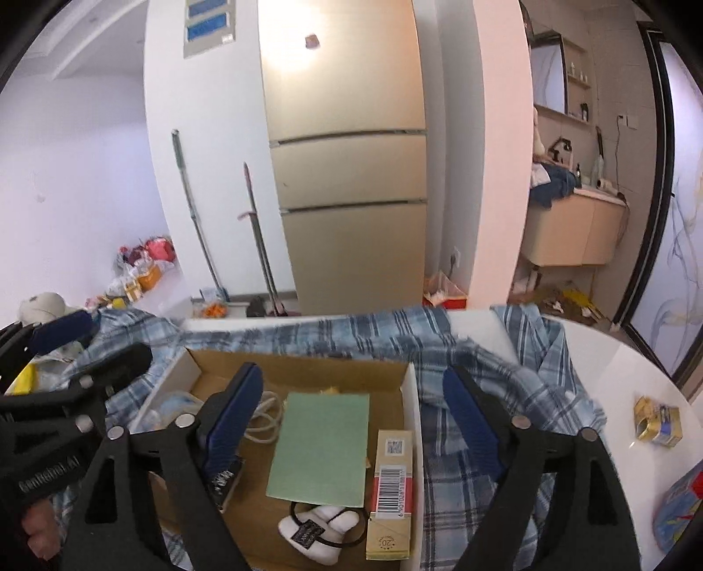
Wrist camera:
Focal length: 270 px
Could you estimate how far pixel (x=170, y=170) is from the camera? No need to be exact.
123 cm.
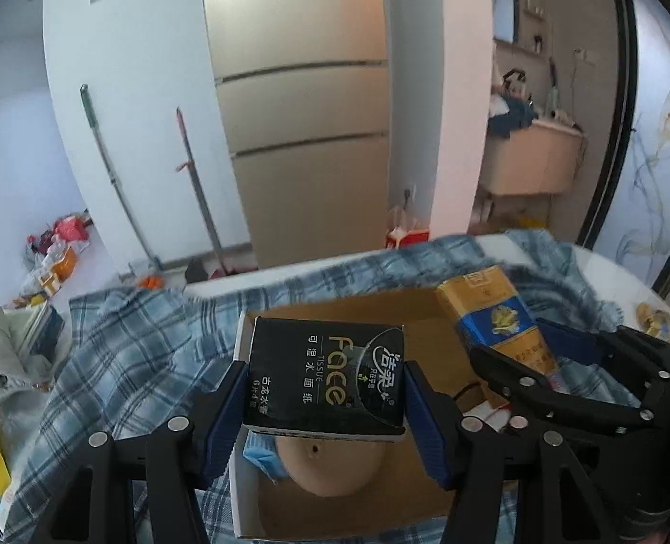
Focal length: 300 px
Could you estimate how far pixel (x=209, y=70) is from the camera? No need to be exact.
99 cm.
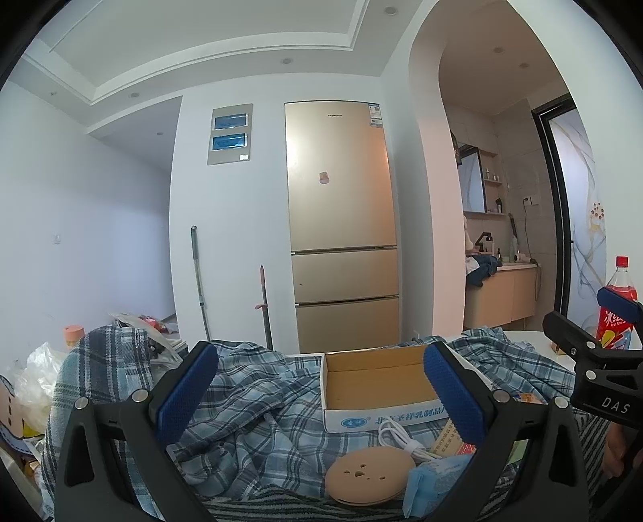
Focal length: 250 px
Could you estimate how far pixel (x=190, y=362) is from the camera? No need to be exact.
8 cm.
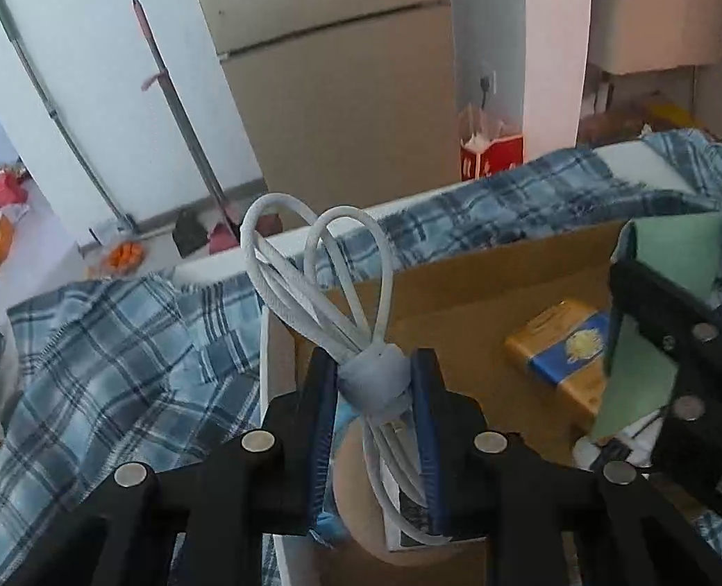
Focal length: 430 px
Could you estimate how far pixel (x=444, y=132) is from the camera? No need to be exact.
103 cm.
